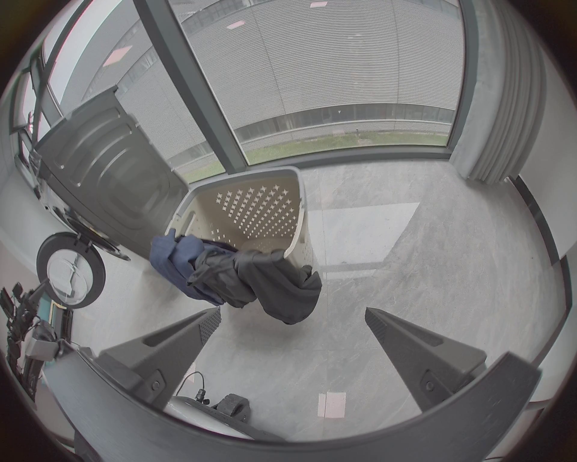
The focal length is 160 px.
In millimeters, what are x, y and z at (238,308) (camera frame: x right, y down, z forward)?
(-199, 305, 562)

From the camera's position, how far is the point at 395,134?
2.463 feet

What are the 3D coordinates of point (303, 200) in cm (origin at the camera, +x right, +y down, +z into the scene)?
(3.0, -6.1, 30.4)

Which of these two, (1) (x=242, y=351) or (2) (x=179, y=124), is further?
(2) (x=179, y=124)

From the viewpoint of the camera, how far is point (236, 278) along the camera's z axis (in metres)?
0.280

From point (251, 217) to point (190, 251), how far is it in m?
0.279

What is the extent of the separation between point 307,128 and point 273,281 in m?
0.869

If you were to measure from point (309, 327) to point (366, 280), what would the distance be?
0.255m

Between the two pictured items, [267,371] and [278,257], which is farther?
[267,371]

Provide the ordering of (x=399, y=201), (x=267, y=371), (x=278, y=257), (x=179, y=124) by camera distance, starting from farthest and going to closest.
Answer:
(x=179, y=124), (x=399, y=201), (x=267, y=371), (x=278, y=257)

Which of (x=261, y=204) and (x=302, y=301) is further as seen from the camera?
(x=261, y=204)

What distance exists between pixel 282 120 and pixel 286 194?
60.2 centimetres

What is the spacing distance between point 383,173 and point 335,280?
25.93 inches

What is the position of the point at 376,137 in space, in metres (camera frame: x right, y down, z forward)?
(0.535, -0.573, 0.789)

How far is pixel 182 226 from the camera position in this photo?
1.383 feet

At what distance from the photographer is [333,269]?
560 mm

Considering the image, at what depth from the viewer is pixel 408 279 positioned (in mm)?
463

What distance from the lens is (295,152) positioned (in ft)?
3.060

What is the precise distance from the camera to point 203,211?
0.498 metres

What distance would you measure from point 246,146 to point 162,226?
2.250 feet

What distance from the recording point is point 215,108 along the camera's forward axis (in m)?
0.662

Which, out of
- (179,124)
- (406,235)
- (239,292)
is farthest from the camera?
(179,124)

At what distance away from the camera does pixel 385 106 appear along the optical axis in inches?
24.57
